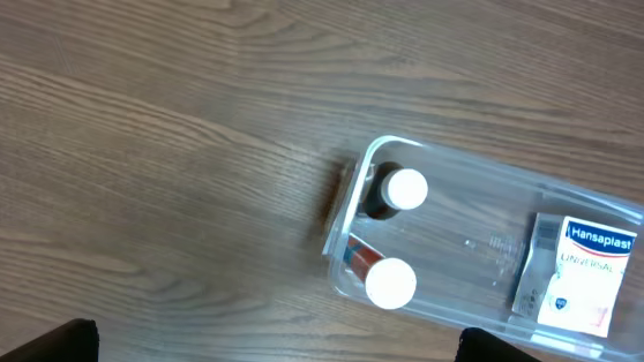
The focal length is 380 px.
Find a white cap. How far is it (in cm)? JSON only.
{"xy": [391, 276], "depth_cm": 24.9}
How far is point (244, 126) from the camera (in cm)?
37.8
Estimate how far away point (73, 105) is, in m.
0.369
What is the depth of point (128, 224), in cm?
37.7
